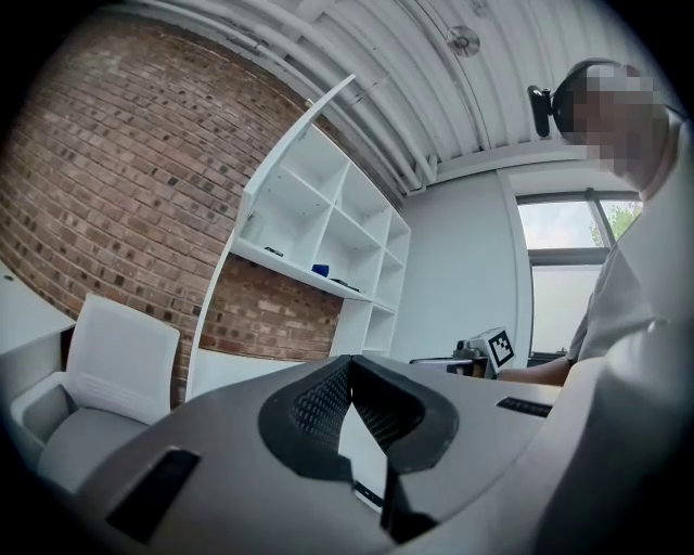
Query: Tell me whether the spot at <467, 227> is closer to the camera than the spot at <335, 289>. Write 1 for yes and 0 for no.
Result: 0
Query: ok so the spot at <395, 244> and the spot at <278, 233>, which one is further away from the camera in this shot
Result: the spot at <395, 244>
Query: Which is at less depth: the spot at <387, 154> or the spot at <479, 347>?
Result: the spot at <479, 347>
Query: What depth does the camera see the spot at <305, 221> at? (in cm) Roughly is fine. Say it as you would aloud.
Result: seventy-nine centimetres
